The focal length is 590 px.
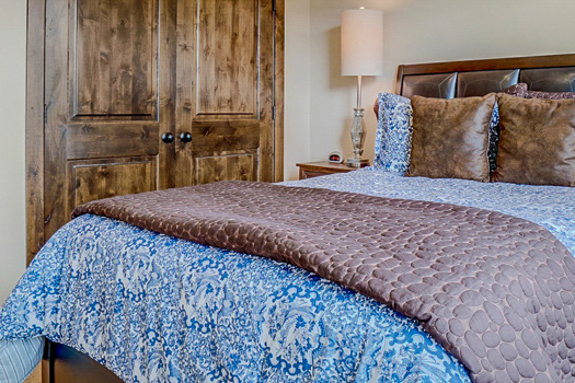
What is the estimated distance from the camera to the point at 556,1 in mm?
2970

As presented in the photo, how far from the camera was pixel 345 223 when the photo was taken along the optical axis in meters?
1.63

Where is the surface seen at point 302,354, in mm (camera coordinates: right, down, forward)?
(40, 321, 1269)

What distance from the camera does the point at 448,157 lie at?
266 cm

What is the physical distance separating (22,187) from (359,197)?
197 cm

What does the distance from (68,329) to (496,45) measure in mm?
2610

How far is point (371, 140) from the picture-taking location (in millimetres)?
4071

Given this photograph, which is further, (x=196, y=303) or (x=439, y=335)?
(x=196, y=303)

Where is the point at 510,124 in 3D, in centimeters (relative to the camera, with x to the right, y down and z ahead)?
(101, -30, 253)

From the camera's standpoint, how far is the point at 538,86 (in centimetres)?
296

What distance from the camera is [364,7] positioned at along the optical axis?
403 centimetres

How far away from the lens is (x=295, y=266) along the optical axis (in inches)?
55.3

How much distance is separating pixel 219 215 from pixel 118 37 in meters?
2.01

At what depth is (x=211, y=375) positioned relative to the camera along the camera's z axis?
1.51m

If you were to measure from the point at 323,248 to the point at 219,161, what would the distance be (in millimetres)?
2686

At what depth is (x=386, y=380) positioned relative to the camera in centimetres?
109

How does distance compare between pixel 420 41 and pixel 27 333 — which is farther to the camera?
pixel 420 41

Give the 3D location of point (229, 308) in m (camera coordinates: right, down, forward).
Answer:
(-0.13, 0.26, 1.46)

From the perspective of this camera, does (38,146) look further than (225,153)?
No

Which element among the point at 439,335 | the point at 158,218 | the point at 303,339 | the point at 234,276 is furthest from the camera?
the point at 158,218

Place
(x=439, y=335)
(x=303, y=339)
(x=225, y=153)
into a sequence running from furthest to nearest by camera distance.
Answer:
(x=225, y=153), (x=303, y=339), (x=439, y=335)

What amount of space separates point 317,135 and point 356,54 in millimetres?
943

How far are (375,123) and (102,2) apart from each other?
73.9 inches
